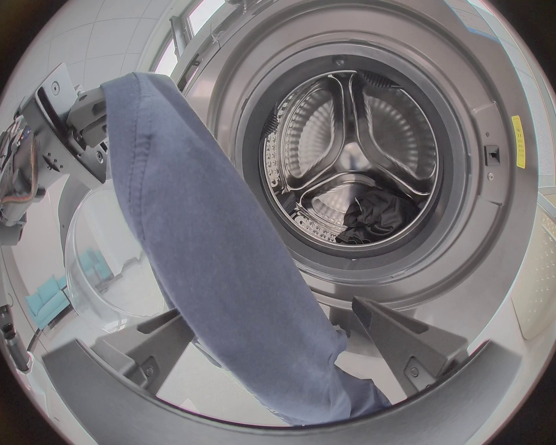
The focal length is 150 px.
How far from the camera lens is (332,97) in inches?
13.56

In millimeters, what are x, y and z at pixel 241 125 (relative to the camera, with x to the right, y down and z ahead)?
(-55, -142, 196)

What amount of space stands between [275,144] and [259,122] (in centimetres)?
28.7

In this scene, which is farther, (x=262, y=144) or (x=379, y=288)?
(x=262, y=144)

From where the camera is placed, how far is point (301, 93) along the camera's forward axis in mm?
376

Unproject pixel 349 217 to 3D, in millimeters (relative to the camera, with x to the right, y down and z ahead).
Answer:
(177, -10, 352)

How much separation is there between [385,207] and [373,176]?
153 mm

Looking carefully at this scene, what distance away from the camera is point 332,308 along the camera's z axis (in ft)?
0.842

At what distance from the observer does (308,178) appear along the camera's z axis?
0.492 m

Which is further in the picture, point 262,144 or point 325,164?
point 325,164

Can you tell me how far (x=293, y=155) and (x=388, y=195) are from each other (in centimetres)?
33.9

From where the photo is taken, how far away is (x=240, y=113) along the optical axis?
0.619 feet

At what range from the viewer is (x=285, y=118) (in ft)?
1.440

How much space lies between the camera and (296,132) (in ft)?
1.503

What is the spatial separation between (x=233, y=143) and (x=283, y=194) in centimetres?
31.6

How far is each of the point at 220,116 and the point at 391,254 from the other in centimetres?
35.3

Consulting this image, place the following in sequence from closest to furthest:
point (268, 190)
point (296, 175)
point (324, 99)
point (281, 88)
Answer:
point (281, 88)
point (268, 190)
point (324, 99)
point (296, 175)

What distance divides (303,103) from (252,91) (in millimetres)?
329

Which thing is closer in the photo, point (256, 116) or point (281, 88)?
point (281, 88)

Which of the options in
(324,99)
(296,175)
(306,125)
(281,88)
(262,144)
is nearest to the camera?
(281,88)

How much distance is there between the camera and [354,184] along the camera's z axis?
40.6 centimetres

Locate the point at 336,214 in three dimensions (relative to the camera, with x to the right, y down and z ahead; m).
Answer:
(0.192, -0.023, 0.483)

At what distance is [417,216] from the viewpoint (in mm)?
184
